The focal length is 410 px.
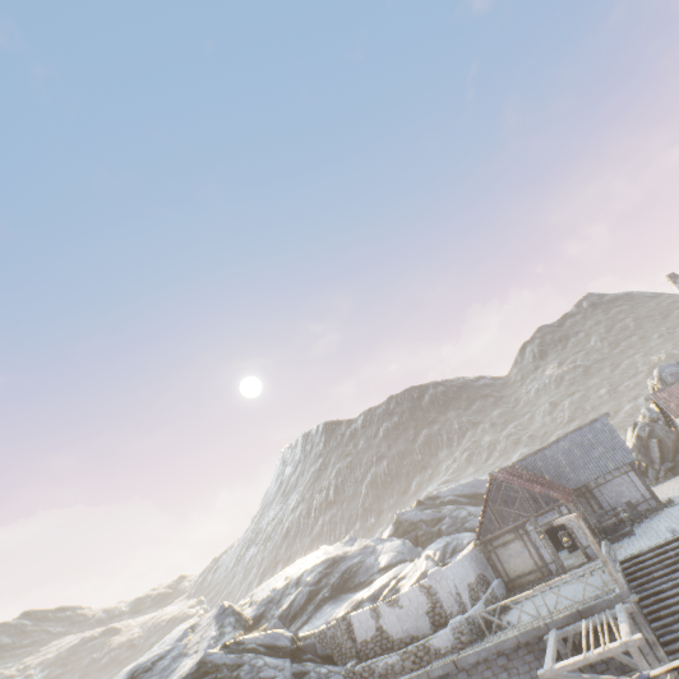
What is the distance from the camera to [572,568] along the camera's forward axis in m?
21.7

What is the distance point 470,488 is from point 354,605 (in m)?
22.0

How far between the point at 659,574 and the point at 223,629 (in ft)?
81.9

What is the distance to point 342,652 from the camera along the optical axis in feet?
74.7

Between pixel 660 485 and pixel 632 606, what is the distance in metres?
19.4

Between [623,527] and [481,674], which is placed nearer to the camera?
[481,674]

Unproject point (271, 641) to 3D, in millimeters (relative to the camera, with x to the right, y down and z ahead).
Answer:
(-3608, 16546, 23353)

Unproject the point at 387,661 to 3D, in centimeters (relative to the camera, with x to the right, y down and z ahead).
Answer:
(244, 1559, 2030)

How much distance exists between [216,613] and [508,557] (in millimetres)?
20150

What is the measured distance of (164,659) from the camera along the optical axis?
88.8ft

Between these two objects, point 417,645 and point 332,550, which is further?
point 332,550

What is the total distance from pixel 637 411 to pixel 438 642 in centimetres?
6608

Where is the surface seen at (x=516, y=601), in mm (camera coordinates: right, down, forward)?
(9327, 13658, 21304)

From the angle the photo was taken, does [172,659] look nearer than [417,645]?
No

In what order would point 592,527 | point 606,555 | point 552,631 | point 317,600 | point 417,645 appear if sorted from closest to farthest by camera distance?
point 552,631
point 606,555
point 417,645
point 592,527
point 317,600

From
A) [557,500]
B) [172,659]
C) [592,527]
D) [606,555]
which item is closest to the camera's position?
[606,555]

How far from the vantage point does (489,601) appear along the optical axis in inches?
843

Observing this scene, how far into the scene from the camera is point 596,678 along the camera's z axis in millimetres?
13190

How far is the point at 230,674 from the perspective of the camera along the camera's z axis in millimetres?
21165

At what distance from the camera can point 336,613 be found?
90.6 ft

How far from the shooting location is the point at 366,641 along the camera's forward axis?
2191 cm

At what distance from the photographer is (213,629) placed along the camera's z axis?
27257 mm

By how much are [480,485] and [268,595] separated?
24.0 metres
